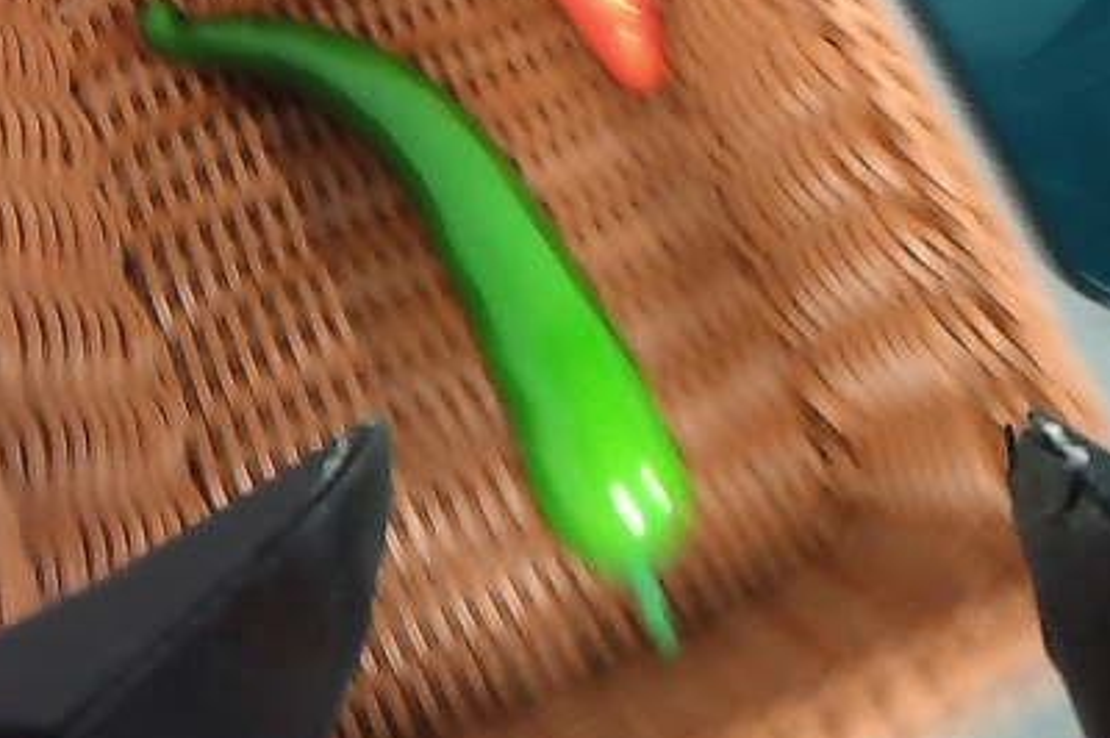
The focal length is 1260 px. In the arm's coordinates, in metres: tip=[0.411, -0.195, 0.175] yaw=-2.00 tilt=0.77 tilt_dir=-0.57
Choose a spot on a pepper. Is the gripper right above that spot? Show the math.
Pepper: at (595, 445)
Going straight down, the gripper lands at: (623, 585)
Error right in the image ≈ -0.007 m
Error up in the image ≈ 0.025 m
Image right, in the arm's axes = (cos(yaw), sin(yaw)) = (cos(-2.00), sin(-2.00)) = (-0.416, -0.909)
Image up, in the arm's axes = (-sin(yaw), cos(yaw)) = (0.909, -0.416)
Move = error right × image right + error up × image up = -0.007 × (-0.416, -0.909) + 0.025 × (0.909, -0.416) = (0.026, -0.004) m
Target = tip + move = (0.411, -0.195) + (0.026, -0.004) = (0.437, -0.199) m
Distance to move = √(0.026² + (-0.004)²) = 0.026 m
Lined up (within 0.02 m)? 0.026 ≥ 0.02, so no
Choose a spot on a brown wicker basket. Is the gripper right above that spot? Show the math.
Brown wicker basket: at (145, 278)
Going straight down, the gripper lands at: (623, 585)
Error right in the image ≈ -0.102 m
Error up in the image ≈ 0.065 m
Image right, in the arm's axes = (cos(yaw), sin(yaw)) = (cos(-2.00), sin(-2.00)) = (-0.416, -0.909)
Image up, in the arm's axes = (-sin(yaw), cos(yaw)) = (0.909, -0.416)
Move = error right × image right + error up × image up = -0.102 × (-0.416, -0.909) + 0.065 × (0.909, -0.416) = (0.102, 0.066) m
Target = tip + move = (0.411, -0.195) + (0.102, 0.066) = (0.513, -0.129) m
Distance to move = √(0.102² + 0.066²) = 0.121 m
Lined up (within 0.02 m)? 0.121 ≥ 0.02, so no
